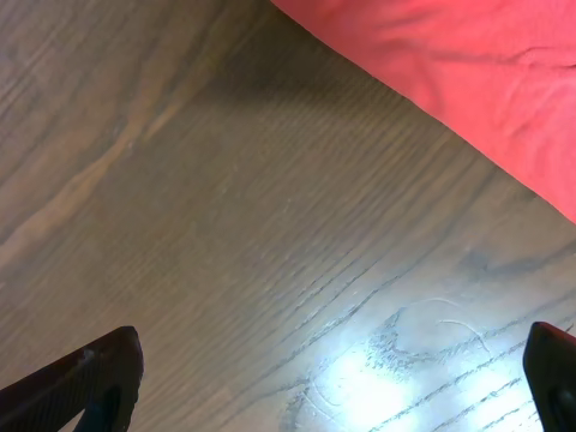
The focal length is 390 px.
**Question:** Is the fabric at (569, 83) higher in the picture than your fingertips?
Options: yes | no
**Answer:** yes

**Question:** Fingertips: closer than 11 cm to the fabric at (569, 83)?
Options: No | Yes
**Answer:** No

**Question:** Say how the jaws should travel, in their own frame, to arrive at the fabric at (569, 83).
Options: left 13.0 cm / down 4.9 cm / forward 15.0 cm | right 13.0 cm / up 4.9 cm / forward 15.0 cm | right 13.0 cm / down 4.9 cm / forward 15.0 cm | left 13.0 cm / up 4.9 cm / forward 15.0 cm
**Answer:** right 13.0 cm / up 4.9 cm / forward 15.0 cm

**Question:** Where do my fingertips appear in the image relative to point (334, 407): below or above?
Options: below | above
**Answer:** above

